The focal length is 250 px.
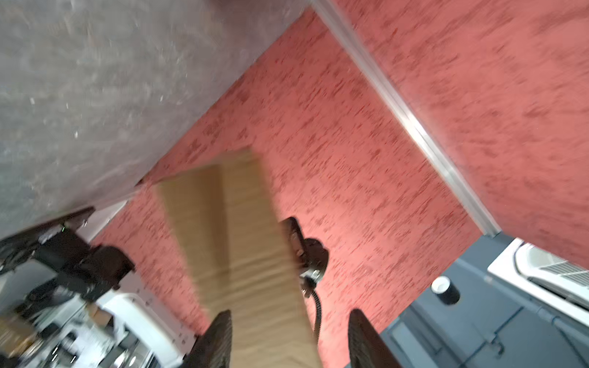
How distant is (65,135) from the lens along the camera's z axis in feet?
0.940

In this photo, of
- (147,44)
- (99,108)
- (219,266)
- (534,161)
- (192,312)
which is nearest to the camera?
(219,266)

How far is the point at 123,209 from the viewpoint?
759mm

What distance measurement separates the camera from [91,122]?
0.308m

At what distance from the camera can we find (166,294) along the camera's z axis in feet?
2.688

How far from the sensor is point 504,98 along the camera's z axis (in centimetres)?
47.9

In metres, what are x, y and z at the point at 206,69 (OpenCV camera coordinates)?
(-0.166, -0.202, 0.462)

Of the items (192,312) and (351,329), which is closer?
(351,329)

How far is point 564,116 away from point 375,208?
51.0cm

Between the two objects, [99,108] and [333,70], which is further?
[333,70]

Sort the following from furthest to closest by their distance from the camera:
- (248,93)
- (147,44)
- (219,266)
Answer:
(248,93)
(147,44)
(219,266)

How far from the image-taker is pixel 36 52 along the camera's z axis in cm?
18.5

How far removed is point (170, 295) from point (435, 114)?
972 millimetres

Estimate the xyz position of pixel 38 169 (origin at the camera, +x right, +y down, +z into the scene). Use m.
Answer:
(-0.313, -0.016, 0.296)

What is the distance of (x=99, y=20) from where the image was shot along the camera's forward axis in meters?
0.207

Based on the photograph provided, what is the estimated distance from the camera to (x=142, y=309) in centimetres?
45.6

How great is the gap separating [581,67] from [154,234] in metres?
0.993

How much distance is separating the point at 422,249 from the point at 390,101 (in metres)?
0.503

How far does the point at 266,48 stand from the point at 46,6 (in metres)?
0.560

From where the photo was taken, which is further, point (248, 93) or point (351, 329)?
point (248, 93)

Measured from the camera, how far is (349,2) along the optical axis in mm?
640

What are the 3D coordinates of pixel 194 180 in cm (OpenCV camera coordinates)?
(-4.0, -0.1, 9.7)

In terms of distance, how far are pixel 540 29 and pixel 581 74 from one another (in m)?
0.082
